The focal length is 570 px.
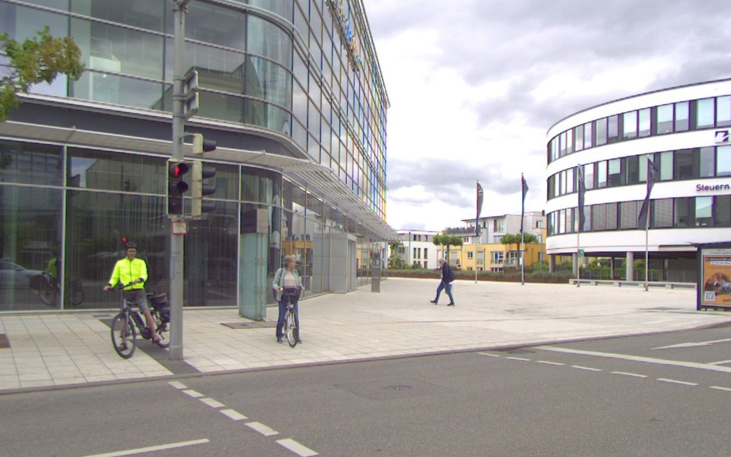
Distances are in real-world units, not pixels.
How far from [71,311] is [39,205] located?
2.69 m

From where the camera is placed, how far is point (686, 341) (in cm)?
1249

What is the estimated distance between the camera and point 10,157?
14.4 metres

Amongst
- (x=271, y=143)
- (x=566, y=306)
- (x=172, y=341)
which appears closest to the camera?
(x=172, y=341)

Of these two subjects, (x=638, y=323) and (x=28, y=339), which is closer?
(x=28, y=339)

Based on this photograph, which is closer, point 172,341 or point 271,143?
point 172,341

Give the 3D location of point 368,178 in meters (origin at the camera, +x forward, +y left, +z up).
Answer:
(42.45, -0.12, 3.49)

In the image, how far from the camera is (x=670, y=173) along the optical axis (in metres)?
48.6

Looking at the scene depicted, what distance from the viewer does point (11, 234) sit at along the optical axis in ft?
44.1

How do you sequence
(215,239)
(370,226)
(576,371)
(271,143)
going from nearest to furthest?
(576,371) < (271,143) < (215,239) < (370,226)

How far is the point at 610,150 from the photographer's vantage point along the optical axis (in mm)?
52052

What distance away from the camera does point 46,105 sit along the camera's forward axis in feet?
45.6

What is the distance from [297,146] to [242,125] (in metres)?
3.56

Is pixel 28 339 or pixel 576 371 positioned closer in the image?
pixel 576 371

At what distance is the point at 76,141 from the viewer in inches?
562

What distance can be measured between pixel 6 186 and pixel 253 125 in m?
7.62

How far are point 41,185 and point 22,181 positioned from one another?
1.69 feet

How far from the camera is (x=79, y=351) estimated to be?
9.04 metres

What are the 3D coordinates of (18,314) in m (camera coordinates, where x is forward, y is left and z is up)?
(12.99, 8.28, -1.96)

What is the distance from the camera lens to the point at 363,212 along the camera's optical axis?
36.3 metres

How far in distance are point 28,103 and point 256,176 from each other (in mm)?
6540

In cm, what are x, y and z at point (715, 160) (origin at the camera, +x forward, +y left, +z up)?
(4692, -2680, 499)

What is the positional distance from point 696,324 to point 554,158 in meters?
45.0
